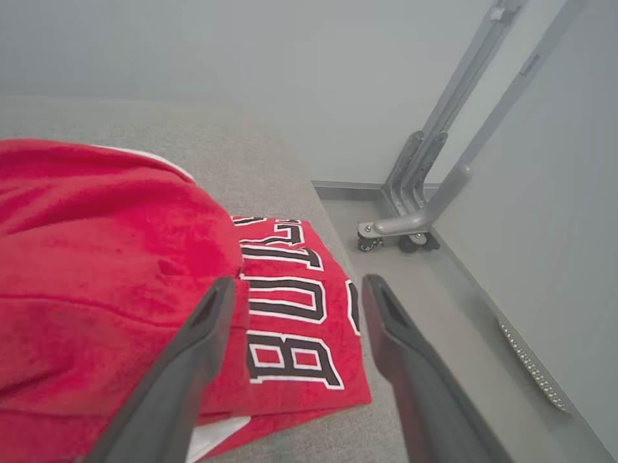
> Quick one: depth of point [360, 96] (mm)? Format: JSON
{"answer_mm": 668}
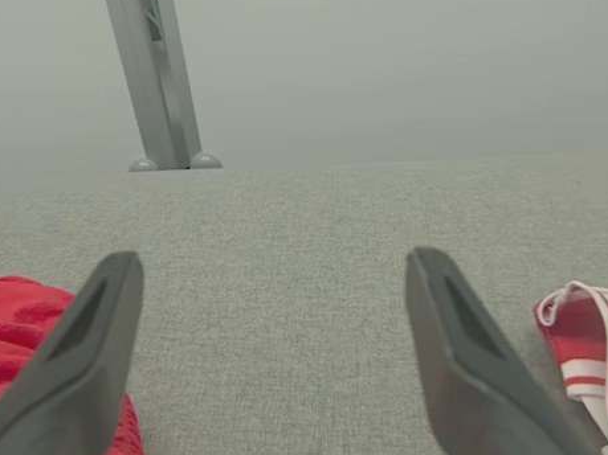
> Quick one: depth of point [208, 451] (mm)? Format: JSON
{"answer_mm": 254}
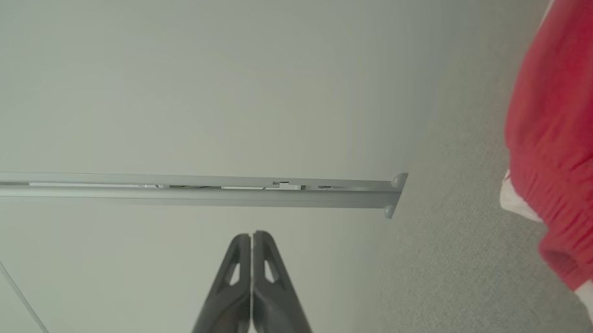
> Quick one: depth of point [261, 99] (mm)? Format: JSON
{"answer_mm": 622}
